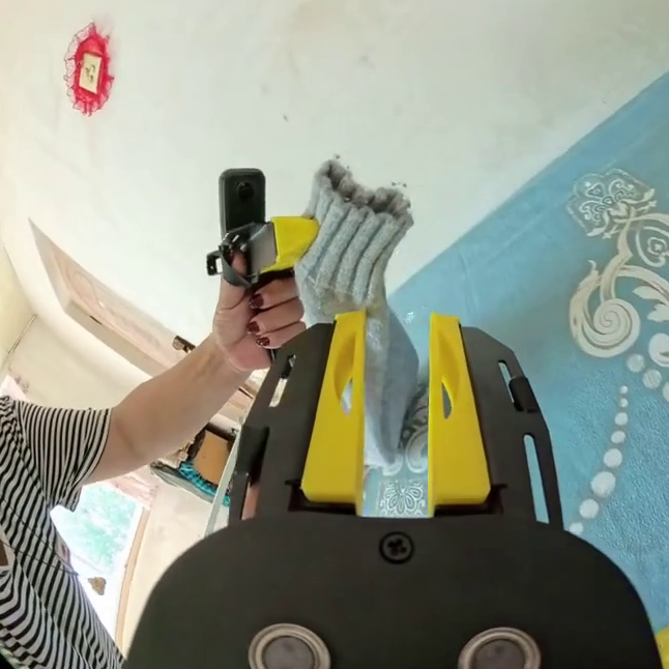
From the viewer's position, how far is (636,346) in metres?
0.140

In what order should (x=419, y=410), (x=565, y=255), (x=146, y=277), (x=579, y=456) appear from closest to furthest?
(x=579, y=456), (x=565, y=255), (x=419, y=410), (x=146, y=277)

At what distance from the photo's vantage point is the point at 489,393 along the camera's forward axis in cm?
7.5

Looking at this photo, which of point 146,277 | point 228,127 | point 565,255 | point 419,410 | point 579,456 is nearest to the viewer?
point 579,456

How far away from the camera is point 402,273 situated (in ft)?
2.077

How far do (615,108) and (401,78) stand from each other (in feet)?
1.133

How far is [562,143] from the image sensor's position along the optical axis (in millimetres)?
299

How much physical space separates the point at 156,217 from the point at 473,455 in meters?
0.976

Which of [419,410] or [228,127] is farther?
[228,127]

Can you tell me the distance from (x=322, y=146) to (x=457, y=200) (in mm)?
266

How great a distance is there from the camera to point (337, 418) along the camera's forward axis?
0.077m

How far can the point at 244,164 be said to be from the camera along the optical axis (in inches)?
21.76

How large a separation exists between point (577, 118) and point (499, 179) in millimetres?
171

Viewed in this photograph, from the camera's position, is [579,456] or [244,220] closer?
[579,456]

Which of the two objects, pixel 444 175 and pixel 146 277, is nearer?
pixel 444 175

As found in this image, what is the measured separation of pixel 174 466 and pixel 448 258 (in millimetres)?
2538

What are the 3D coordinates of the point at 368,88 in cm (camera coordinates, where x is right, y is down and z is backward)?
(3.3, -39.0, -36.7)

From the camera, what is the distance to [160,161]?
0.603 meters

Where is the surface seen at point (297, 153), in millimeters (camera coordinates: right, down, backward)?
(-84, -339, -499)

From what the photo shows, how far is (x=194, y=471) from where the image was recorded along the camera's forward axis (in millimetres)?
2184

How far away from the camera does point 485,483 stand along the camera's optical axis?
0.185 feet

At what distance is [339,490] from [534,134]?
0.522 metres

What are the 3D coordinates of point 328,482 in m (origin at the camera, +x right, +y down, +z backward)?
(-0.002, 0.034, -0.064)
